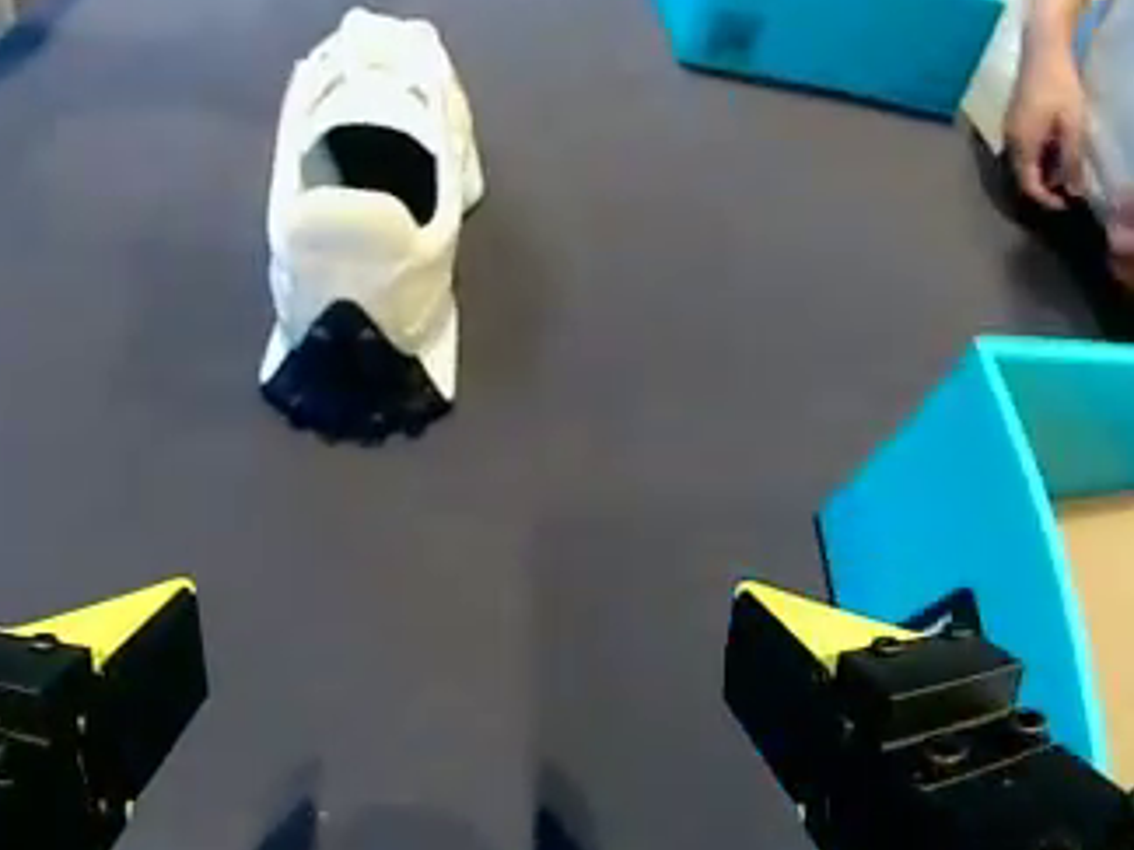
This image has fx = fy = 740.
The span of the white shoe located at 393,99 from edge to edge is 7.9 cm.
Measured from the camera, the closer of the white shoe located at 393,99 and the teal shoebox located at 852,1 is the white shoe.
Between the teal shoebox located at 852,1 and the white shoe located at 393,99, the distance is 43.7 cm.
